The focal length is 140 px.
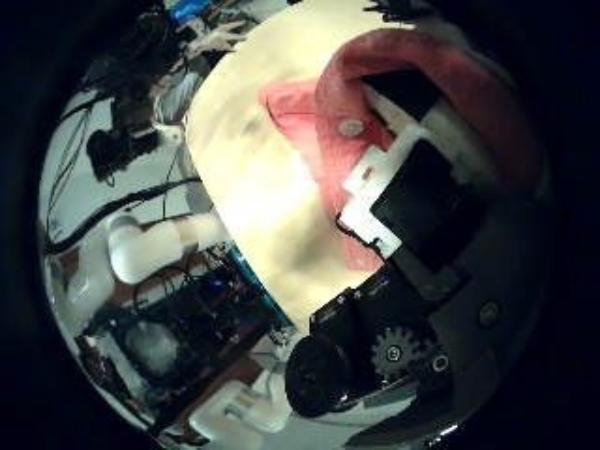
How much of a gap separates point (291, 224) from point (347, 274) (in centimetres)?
13.6

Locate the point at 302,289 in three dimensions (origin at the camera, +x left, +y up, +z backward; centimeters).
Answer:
(-1.6, -14.6, -28.2)

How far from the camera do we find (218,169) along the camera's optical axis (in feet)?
1.04

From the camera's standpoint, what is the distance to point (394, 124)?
5.78 inches

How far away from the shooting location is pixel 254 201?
285 mm

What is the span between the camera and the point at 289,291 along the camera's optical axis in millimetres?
299

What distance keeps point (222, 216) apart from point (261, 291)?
25.8 centimetres

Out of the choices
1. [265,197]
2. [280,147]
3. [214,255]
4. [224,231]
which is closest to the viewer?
[280,147]

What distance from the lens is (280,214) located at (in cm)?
26.4

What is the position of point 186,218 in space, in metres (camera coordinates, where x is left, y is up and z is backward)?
(0.271, 0.006, -0.299)

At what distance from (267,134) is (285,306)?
1.264ft

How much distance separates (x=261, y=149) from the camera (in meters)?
0.25

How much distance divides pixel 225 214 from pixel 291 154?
0.22 metres

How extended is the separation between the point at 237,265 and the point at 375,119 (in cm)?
50.8

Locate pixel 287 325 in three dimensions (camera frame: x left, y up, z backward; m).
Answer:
(0.024, -0.341, -0.396)

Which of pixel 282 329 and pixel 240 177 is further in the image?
pixel 282 329

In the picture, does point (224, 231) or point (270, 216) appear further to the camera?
point (224, 231)

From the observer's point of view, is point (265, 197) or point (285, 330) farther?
point (285, 330)

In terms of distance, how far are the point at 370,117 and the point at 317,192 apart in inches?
5.40

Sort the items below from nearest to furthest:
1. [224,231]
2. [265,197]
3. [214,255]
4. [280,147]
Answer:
[280,147]
[265,197]
[224,231]
[214,255]

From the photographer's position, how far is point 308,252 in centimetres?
25.6

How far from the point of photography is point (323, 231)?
0.23 meters

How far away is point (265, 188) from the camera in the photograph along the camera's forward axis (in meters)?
0.27
